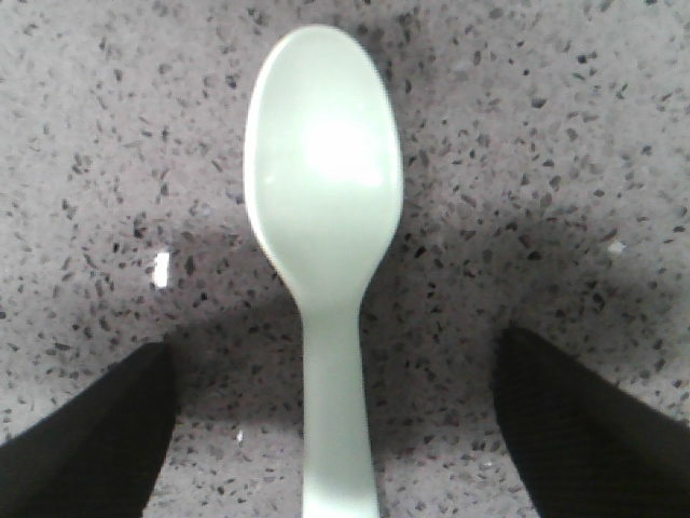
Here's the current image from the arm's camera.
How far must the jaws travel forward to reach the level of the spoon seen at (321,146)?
Roughly 20mm

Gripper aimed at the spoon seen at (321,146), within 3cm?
No

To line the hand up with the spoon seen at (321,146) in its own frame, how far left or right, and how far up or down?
Left 2mm / up 47mm

